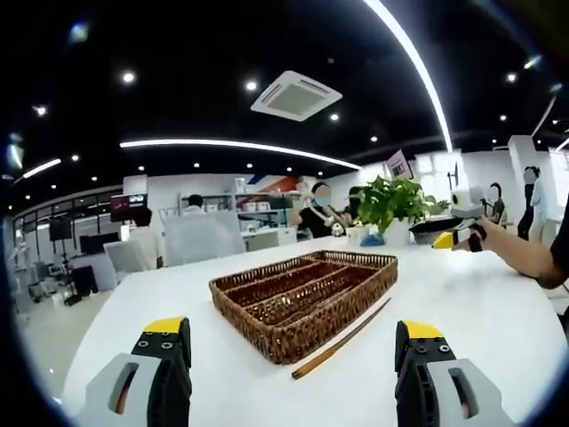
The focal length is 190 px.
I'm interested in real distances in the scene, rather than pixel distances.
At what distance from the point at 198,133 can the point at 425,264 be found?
12.664 ft

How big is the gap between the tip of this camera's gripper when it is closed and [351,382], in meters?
0.112

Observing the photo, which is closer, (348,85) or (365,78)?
(365,78)

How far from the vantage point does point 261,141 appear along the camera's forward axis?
12.577ft

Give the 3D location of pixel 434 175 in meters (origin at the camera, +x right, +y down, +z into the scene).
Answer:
(3.671, -1.465, 3.801)

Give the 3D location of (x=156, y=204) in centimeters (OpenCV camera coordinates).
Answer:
(-393.9, -76.6, 420.9)

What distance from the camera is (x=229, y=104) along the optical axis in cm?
228.1

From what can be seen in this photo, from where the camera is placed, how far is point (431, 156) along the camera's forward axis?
376.1 cm

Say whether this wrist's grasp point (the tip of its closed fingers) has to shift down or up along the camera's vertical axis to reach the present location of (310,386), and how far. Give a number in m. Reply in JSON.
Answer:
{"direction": "down", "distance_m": 0.100}

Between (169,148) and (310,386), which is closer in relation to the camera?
(310,386)

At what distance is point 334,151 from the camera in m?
4.726

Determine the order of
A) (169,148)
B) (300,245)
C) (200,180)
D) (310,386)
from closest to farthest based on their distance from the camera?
(310,386) < (300,245) < (169,148) < (200,180)

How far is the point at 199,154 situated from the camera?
13.345 feet

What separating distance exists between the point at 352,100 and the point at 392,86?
2.401 feet

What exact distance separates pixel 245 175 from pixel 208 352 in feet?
20.498

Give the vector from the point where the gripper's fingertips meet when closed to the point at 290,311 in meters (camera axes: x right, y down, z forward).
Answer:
(-0.005, 0.078, 0.155)

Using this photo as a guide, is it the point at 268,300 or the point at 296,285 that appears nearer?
the point at 268,300

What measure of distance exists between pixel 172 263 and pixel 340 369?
3.128 ft

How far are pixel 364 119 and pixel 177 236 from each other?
369.2cm

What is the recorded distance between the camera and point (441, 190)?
368.0 centimetres

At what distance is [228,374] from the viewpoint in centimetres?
15.3

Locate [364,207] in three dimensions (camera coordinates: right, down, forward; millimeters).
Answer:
(310, -104, 792)

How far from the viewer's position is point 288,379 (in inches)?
5.85

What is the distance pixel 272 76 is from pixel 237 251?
2.253 meters

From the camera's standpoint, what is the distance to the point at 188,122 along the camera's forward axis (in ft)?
8.027

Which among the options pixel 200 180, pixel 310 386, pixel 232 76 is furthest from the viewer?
pixel 200 180

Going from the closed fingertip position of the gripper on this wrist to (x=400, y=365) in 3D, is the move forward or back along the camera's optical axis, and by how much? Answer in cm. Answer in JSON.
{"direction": "back", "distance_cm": 6.2}
